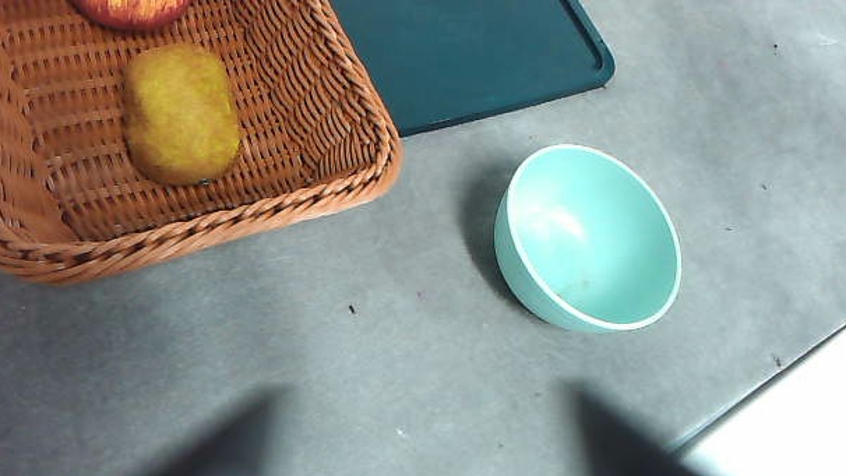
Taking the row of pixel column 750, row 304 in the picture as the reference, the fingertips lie below it.
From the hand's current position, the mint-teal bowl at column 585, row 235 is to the right.
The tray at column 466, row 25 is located 41.2 cm from the end effector's fingertips.
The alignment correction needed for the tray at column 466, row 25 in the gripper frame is 3.0 cm right and 5.9 cm up.
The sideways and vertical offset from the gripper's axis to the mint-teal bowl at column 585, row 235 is 11.0 cm right and 7.7 cm down.
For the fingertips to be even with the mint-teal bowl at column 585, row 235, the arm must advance 31.3 cm.
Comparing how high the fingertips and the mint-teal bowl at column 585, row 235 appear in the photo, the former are lower.
